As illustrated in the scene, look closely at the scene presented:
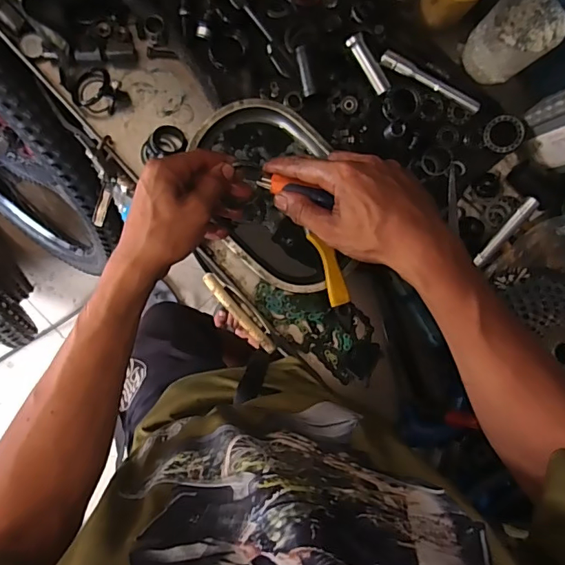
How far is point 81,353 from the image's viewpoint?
0.364 m

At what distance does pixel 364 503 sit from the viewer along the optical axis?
286 mm

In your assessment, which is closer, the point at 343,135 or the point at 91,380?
the point at 91,380

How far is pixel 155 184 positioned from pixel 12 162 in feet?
2.718

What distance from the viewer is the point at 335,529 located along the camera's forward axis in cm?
25.3

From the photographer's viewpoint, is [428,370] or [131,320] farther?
[428,370]

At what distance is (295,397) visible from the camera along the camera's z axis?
48.7cm

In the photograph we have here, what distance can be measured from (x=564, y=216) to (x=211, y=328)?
0.611m

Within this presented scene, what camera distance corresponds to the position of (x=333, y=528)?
254mm

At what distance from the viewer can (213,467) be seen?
1.132ft

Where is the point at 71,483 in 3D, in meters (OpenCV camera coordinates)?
(-0.163, 0.155, 0.362)

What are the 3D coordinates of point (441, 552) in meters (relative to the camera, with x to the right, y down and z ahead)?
(0.083, 0.141, 0.245)

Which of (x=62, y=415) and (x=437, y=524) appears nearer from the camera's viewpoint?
(x=437, y=524)

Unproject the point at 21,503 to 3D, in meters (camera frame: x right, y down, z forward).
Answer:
(-0.187, 0.159, 0.337)

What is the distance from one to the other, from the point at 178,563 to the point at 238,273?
327mm

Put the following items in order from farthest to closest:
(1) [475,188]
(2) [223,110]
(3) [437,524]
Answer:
(1) [475,188]
(2) [223,110]
(3) [437,524]

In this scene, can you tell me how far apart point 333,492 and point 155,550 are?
109 mm

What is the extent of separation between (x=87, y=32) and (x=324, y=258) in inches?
13.96

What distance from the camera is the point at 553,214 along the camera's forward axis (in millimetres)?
556

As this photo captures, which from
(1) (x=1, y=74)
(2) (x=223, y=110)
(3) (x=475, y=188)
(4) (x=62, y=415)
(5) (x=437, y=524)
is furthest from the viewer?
(1) (x=1, y=74)

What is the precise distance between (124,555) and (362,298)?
1.222ft

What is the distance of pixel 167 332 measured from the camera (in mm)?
785

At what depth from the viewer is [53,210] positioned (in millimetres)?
1232
